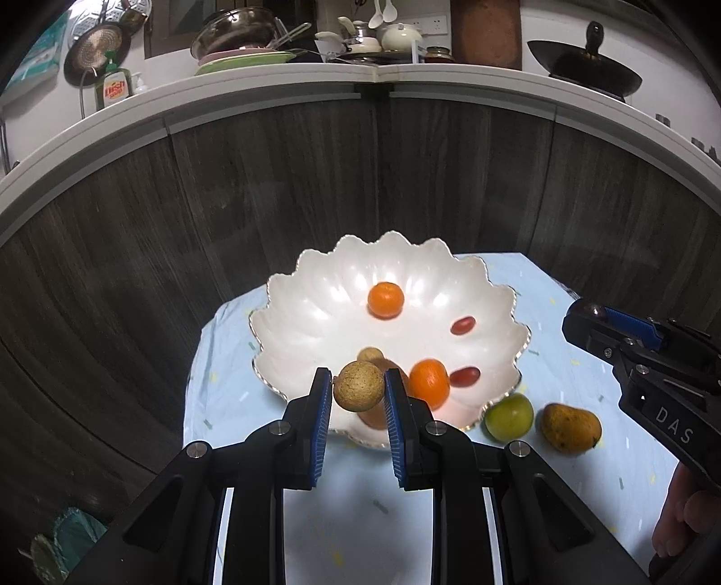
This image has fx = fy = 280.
Q1. Which is farther from the spot the photo was taken from, the surface at (412, 217) or the white bowl at pixel (315, 288)? Answer in JSON.
A1. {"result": "surface at (412, 217)"}

Q2. depth from camera for the blue cloth at pixel (554, 315)
Measure in cm. Answer in JSON.
A2. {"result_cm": 32.9}

Q3. Say the depth of the small tan fruit at pixel (359, 386). Measure in cm. Answer in JSON.
A3. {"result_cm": 10.5}

Q4. Find the depth of the surface at (574, 376). Measure in cm. Answer in JSON.
A4. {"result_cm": 25.4}

Q5. Measure how much further back the surface at (314, 318) is relative to the surface at (277, 536). Measure in cm. Answer in JSON.
A5. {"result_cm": 29.2}

Q6. How do the surface at (322, 129) and the surface at (559, 415) compare, which is closer to the camera? Answer in JSON.
A6. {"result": "surface at (559, 415)"}

